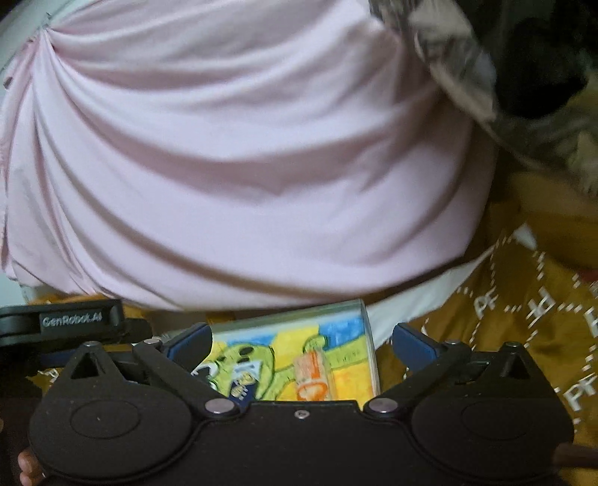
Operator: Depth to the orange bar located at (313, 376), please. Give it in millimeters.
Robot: About 277 mm from the camera.
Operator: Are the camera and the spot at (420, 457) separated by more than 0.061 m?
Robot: nope
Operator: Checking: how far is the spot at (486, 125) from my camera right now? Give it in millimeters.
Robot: The camera is 295 mm from the spot at (486, 125).
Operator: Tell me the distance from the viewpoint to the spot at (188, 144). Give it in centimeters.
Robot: Around 41 cm.
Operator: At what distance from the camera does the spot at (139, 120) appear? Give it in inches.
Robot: Its depth is about 16 in.
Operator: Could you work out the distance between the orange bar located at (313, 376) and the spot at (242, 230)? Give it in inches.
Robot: About 10 in, straight-line.
